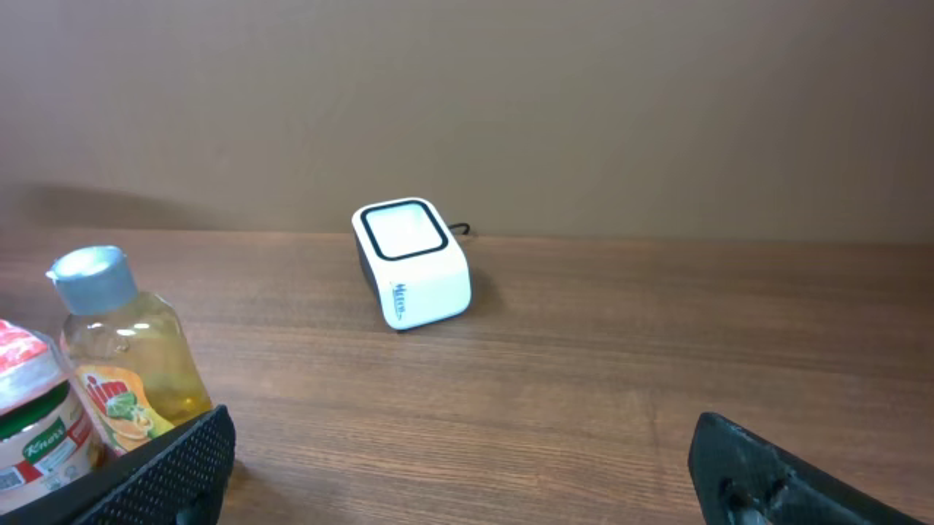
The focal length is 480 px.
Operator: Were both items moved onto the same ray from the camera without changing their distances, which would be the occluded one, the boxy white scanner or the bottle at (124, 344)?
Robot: the boxy white scanner
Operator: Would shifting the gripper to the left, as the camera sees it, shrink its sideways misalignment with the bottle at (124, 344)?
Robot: yes
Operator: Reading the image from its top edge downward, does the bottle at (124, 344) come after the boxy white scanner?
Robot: yes
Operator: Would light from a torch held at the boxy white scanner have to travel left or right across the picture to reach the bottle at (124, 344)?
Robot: left
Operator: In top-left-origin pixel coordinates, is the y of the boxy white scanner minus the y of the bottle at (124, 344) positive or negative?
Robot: negative
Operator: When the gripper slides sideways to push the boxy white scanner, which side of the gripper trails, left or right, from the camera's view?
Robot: right
